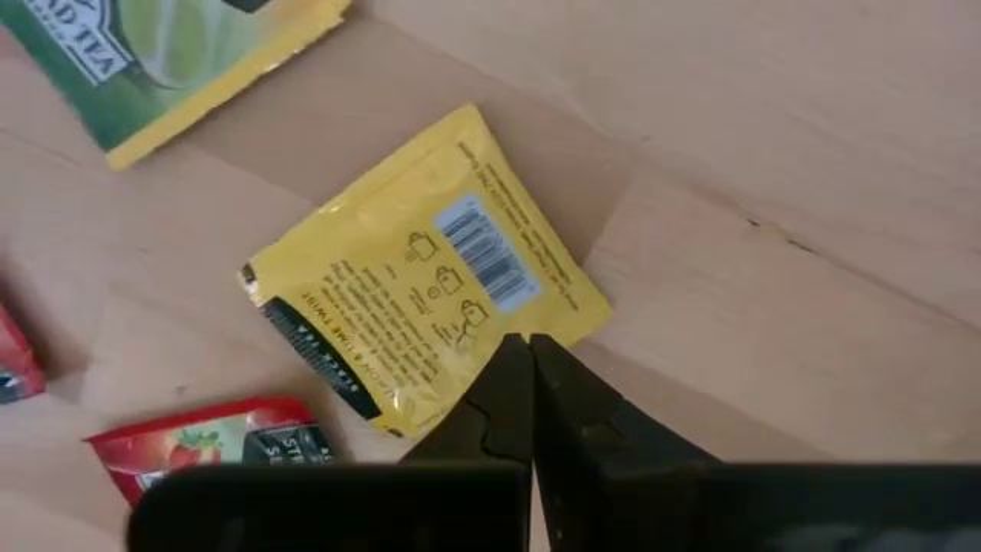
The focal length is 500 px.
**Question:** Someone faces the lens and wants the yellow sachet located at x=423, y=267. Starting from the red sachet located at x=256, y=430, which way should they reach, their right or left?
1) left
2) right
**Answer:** 1) left

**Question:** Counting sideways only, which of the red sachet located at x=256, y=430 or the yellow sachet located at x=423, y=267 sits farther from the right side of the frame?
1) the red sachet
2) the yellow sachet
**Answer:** 1) the red sachet

